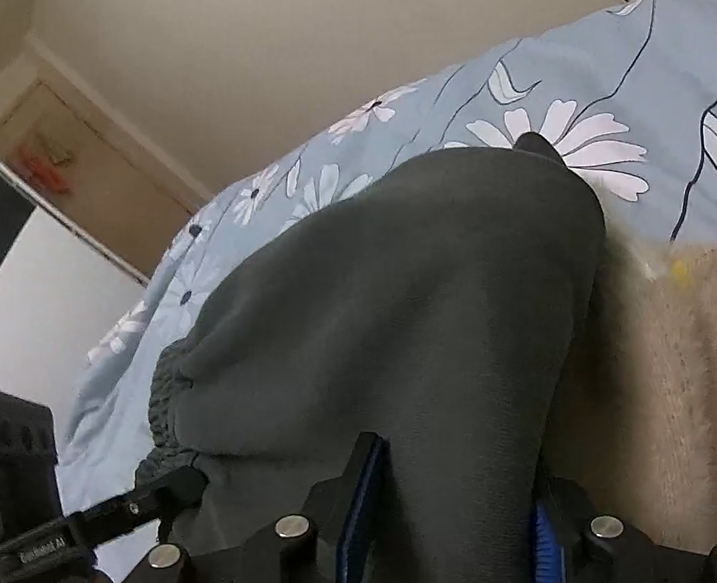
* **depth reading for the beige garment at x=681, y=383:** 10.9 centimeters
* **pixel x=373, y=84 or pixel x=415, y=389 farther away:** pixel x=373, y=84
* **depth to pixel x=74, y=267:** 138.5 centimeters
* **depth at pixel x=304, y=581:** 6.7 centimeters
